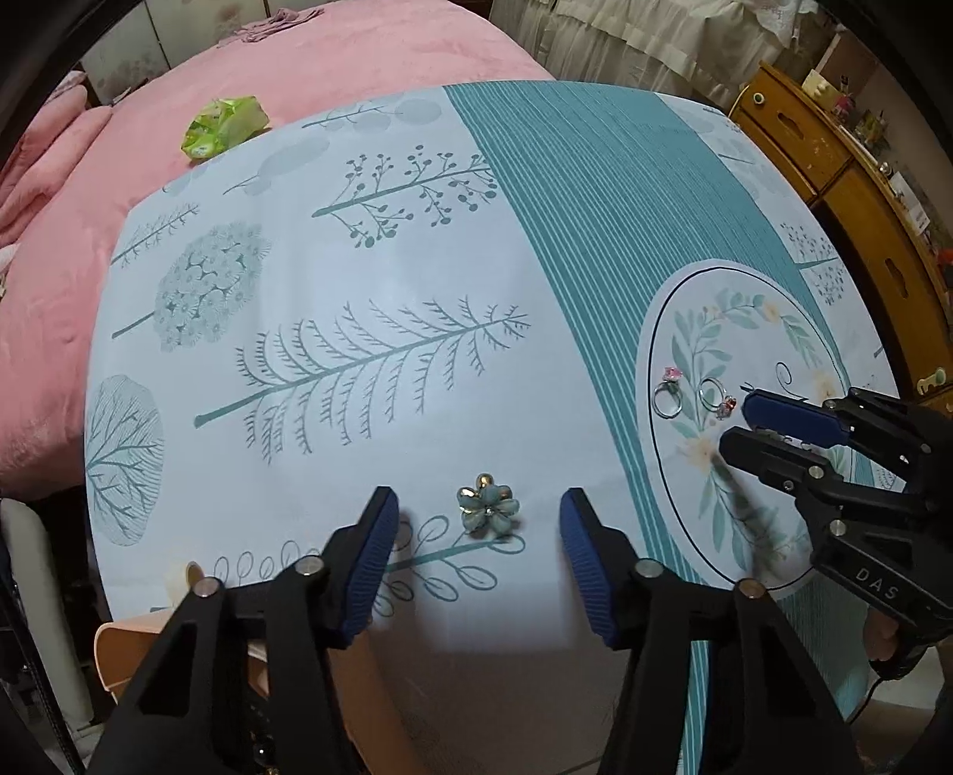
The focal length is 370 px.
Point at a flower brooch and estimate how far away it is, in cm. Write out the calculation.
Position in the image: (489, 505)
Edge pixels: (461, 512), (517, 500)
Span in the image = √((517 - 461)² + (512 - 500)²) = 57 px
Actual span ≈ 2.2 cm
Distance = focal length × actual span / span in the image = 370 × 2.2 / 57 = 14.3 cm
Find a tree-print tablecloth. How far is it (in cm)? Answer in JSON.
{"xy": [333, 334], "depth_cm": 15.2}
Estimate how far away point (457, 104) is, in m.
0.21
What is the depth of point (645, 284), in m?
0.17
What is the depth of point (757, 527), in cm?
13.8
